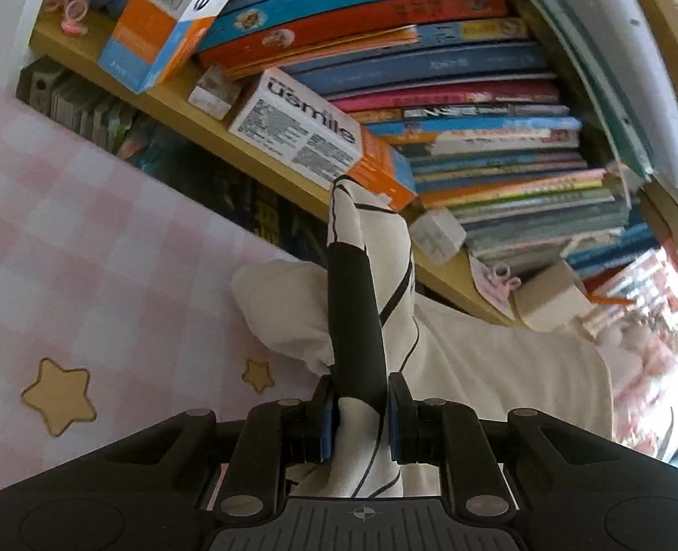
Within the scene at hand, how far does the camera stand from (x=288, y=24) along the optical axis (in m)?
0.26

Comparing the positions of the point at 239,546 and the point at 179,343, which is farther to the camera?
the point at 179,343

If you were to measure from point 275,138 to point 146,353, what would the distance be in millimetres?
164

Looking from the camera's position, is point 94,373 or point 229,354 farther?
point 229,354

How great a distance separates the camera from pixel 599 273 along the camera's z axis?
43.8 centimetres

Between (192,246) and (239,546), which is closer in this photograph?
(239,546)

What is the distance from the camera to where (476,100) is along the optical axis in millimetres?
298

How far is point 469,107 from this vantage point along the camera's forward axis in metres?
0.30

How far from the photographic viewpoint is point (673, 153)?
22.6cm

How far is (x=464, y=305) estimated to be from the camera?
377mm

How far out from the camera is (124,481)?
0.06 metres

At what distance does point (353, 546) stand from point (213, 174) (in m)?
0.35

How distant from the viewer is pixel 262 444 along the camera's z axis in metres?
0.08

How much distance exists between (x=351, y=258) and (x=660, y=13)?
265 mm

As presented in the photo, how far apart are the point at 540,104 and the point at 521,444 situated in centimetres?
31.4

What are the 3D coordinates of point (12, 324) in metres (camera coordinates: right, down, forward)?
(-0.149, 0.021, 0.145)

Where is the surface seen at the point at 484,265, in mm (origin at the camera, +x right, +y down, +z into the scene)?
(156, -11, 430)
